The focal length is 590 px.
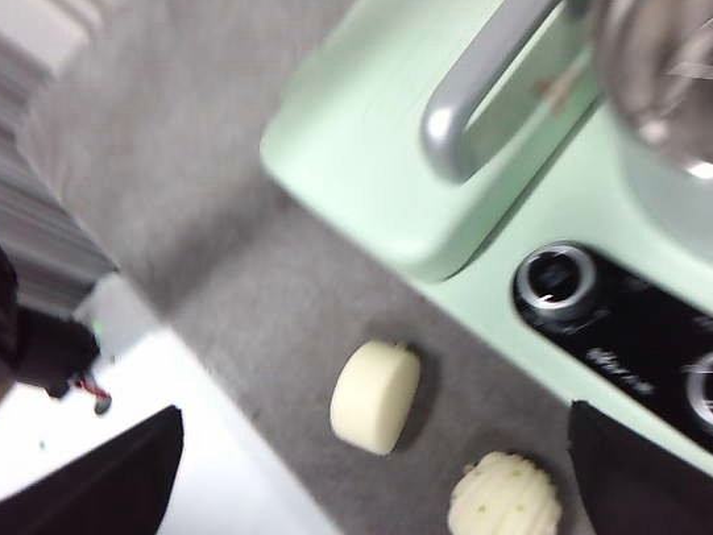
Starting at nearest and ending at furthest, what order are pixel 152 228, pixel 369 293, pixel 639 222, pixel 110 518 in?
pixel 110 518, pixel 639 222, pixel 369 293, pixel 152 228

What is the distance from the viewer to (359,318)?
406 mm

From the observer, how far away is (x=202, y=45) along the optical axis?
614 mm

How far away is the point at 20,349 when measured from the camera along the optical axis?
45.5 cm

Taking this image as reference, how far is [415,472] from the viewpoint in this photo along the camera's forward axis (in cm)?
34.9

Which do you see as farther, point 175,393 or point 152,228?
point 152,228

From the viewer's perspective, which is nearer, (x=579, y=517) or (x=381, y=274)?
(x=579, y=517)

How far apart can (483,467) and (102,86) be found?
1.943 feet

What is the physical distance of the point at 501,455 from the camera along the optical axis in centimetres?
31.5

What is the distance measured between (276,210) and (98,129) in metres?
0.29

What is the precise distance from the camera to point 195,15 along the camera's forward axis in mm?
641

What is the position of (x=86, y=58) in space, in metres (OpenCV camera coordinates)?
(-0.319, -0.247, 0.722)

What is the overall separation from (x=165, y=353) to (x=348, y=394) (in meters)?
0.20

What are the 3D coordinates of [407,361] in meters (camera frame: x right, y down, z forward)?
(0.031, 0.056, 0.350)

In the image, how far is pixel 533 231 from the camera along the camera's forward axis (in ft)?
1.01

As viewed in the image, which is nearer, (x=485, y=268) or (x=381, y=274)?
(x=485, y=268)

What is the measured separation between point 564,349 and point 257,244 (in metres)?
0.27

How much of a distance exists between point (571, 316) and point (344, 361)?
0.560 ft

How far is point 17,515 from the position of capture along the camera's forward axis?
0.264ft

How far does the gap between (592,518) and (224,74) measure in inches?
21.63

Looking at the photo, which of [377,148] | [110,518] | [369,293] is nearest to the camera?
[110,518]

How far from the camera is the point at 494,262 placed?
31.1cm

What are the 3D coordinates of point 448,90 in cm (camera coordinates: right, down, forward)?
(4.3, -8.3, 27.9)
